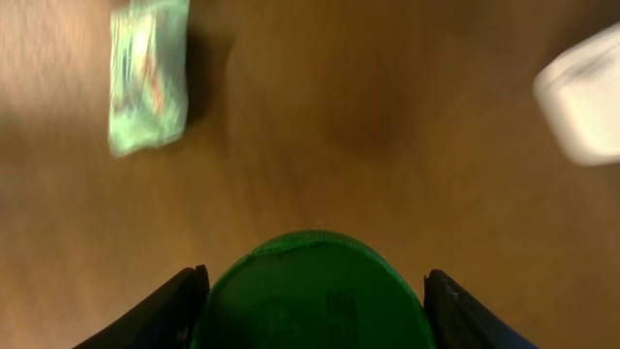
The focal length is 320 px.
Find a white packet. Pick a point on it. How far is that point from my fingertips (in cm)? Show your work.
Where the fingertips would meet: pixel (306, 288), depth: about 9.5 cm
White packet: pixel (149, 23), depth: about 25.4 cm
Ahead = object depth - fingertip depth = 25.4 - 9.5 = 15.9 cm
Right of the fingertips: about -12.8 cm
Down from the fingertips: about -15.7 cm
Distance = sqrt(ahead^2 + right^2 + down^2) = sqrt(15.9^2 + (-12.8)^2 + (-15.7)^2) = 25.8 cm
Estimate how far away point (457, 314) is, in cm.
6.9
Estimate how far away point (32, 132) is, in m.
0.294
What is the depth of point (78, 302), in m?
0.284
